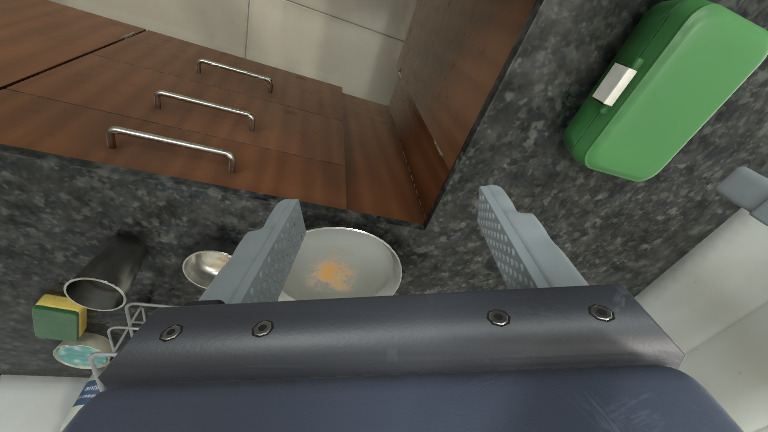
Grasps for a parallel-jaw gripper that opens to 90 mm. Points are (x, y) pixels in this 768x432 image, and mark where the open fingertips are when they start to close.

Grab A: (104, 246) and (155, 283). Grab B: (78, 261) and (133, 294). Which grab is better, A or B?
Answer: B

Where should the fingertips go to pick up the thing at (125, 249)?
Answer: [[71, 265], [139, 290]]

